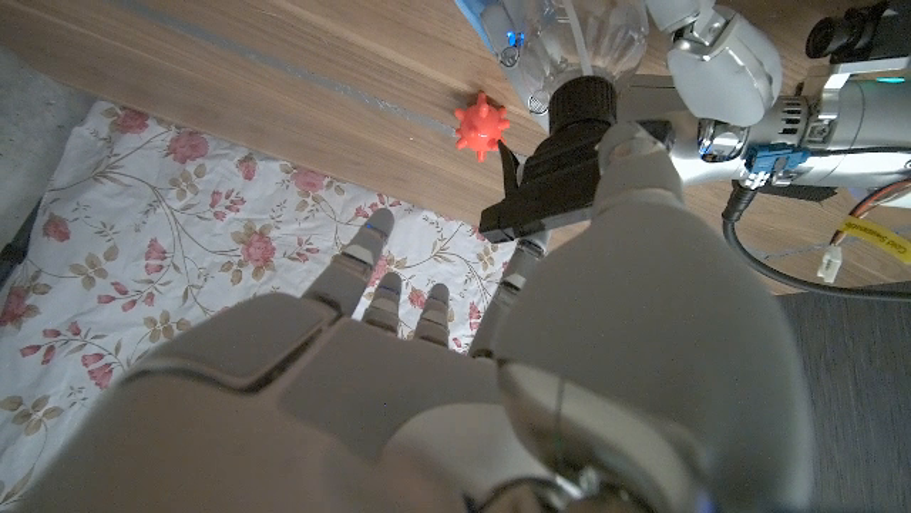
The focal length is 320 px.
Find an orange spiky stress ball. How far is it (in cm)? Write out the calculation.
Position in the image: (481, 120)
Edge pixels: (455, 110), (499, 140)
Apparent size = sqrt((499 - 455)^2 + (140 - 110)^2) = 53 px
Real size: about 5.8 cm
Distance from the camera = focal length * real size / apparent size = 320 * 5.8 / 53 = 35.0 cm
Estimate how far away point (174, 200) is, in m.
0.556
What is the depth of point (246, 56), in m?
0.385
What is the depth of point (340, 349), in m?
0.066
